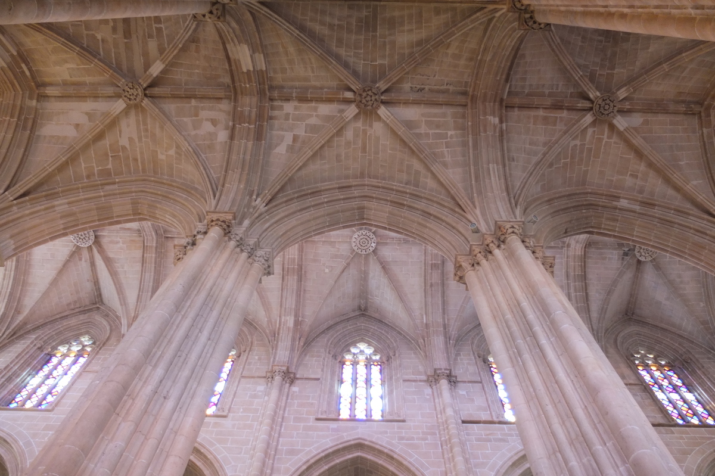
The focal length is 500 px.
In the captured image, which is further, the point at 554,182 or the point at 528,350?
the point at 554,182

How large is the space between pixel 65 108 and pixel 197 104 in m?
2.94

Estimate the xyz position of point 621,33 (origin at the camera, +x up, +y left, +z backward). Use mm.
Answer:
(4518, -5829, -10984)

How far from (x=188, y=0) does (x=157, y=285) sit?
29.9 feet

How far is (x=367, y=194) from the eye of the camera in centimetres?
1194

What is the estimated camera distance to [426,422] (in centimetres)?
1209

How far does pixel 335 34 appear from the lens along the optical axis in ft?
38.0

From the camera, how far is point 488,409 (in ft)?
40.8

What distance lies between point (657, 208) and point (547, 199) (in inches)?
96.7

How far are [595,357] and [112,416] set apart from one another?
5.84 metres

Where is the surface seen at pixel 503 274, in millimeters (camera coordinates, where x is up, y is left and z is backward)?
(-633, -2536, -8648)

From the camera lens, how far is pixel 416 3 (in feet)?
36.0

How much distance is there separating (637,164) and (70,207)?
12.9 metres

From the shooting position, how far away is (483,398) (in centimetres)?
1282

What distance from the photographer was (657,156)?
1148 centimetres

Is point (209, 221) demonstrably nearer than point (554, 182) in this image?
Yes

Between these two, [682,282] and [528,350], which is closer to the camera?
[528,350]

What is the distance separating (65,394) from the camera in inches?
494

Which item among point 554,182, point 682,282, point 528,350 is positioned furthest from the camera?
point 682,282

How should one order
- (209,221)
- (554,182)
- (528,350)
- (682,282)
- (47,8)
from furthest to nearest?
(682,282), (554,182), (209,221), (528,350), (47,8)

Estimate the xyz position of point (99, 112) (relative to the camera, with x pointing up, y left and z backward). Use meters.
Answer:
(2.89, 5.94, -11.46)

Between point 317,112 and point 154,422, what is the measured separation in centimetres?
825

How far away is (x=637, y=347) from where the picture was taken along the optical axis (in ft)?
48.9
